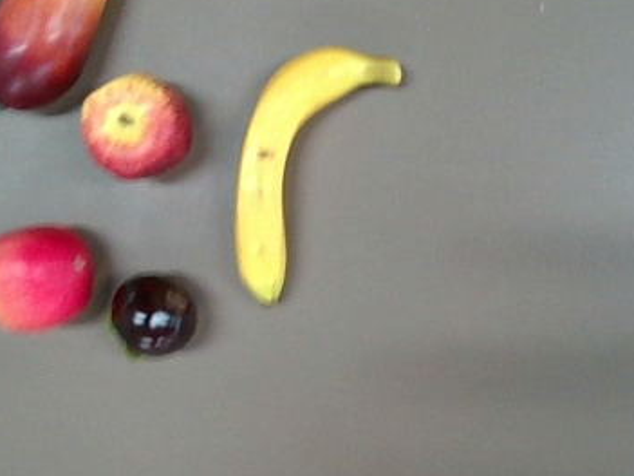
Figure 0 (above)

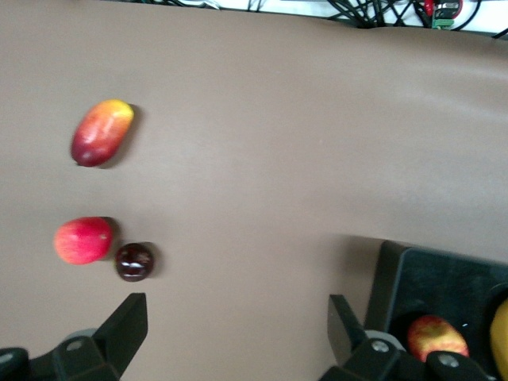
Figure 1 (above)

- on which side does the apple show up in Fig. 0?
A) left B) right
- A
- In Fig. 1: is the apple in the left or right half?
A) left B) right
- B
